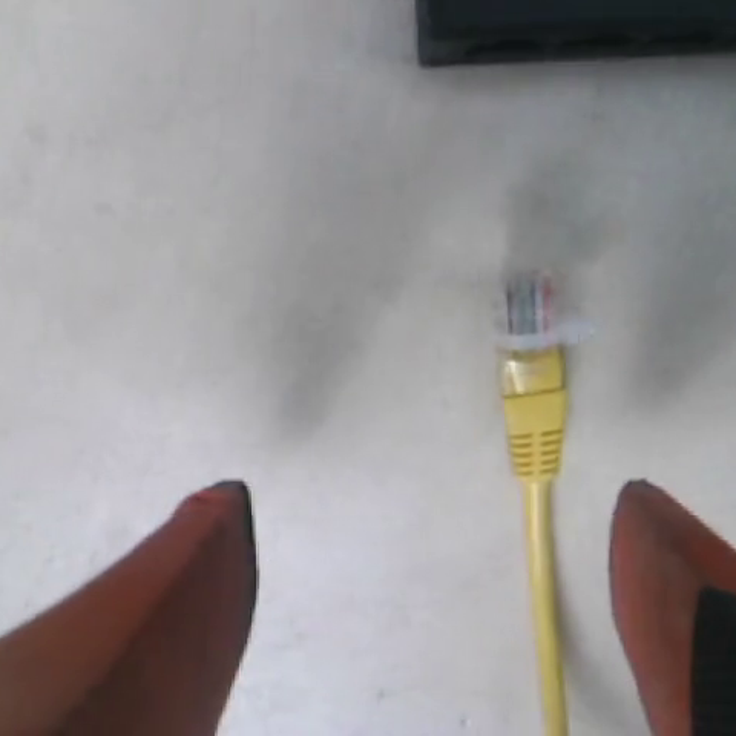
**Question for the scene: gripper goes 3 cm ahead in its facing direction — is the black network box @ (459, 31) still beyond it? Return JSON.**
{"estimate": false}

